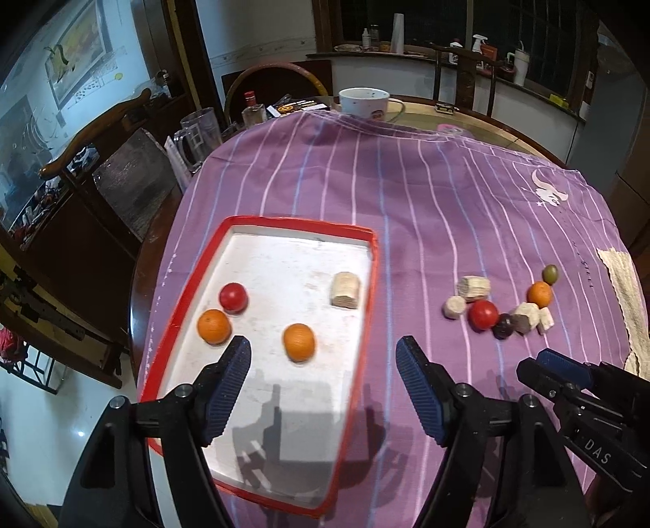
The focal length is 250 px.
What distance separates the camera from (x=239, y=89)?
135.6cm

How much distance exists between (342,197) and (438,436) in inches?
12.62

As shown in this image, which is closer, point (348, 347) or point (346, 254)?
point (348, 347)

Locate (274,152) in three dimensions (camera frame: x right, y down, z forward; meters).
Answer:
(-0.086, -0.210, 0.391)

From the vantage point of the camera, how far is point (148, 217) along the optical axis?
22.54 inches

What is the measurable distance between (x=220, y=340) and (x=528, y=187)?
0.606 m

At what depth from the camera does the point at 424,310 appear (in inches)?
9.81

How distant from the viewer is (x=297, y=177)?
0.361 m

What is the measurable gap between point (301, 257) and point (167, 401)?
0.246 m

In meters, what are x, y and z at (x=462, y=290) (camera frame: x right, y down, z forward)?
(0.156, 0.019, 0.249)

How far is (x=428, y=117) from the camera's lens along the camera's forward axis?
0.557 meters

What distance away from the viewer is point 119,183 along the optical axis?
0.443 metres

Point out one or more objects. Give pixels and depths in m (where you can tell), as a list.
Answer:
- small bottle [253, 112]: 0.533 m
- beige chunk [345, 289]: 0.244 m
- red fruit [232, 297]: 0.250 m
- red-rimmed white tray [366, 284]
- beige cloth [626, 293]
- white cup [365, 104]: 0.384 m

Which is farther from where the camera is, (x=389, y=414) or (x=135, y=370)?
(x=135, y=370)

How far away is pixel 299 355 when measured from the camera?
21.4cm

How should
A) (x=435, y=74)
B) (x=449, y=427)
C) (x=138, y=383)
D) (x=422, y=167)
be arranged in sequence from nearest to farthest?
(x=449, y=427) → (x=138, y=383) → (x=422, y=167) → (x=435, y=74)

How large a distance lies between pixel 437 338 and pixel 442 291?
0.184 ft

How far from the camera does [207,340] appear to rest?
0.231 m
